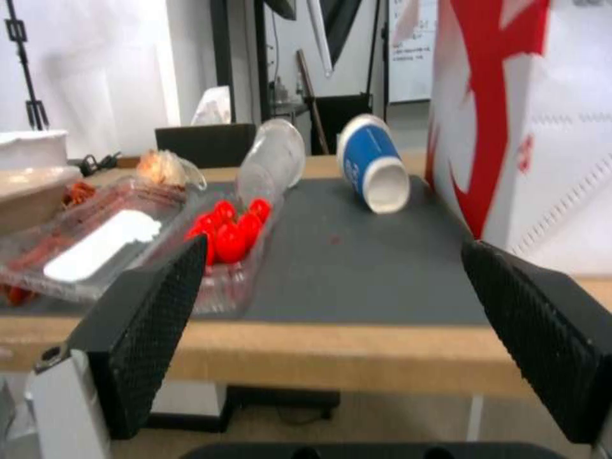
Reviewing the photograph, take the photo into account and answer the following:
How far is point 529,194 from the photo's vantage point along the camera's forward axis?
239 mm

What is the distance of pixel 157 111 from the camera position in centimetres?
81.4

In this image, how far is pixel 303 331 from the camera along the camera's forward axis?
216 millimetres

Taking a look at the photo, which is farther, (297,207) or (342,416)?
(342,416)

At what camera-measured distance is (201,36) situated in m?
0.95

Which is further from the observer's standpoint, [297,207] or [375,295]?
[297,207]

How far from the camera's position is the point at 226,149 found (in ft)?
2.49

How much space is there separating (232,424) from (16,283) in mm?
1042

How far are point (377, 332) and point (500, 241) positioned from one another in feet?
0.44

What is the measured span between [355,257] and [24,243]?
0.29m

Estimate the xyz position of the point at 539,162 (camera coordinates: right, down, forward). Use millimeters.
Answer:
(177, -39, 233)

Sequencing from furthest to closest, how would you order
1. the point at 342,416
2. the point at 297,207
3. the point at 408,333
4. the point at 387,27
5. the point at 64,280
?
the point at 387,27 → the point at 342,416 → the point at 297,207 → the point at 64,280 → the point at 408,333

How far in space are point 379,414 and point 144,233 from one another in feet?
3.48

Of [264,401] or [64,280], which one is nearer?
[64,280]

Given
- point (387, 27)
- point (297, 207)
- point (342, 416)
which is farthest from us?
point (387, 27)

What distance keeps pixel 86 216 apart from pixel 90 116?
0.72 m

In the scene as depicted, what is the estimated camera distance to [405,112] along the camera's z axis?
274.4 cm

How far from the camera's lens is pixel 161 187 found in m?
0.42

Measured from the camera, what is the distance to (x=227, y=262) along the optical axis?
283 mm

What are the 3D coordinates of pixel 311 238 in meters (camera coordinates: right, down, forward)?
(0.005, 0.007, 0.352)

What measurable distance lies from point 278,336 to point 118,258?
0.556 ft

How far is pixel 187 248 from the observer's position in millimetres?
104

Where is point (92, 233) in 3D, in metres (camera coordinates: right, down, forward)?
(-0.212, 0.002, 0.305)
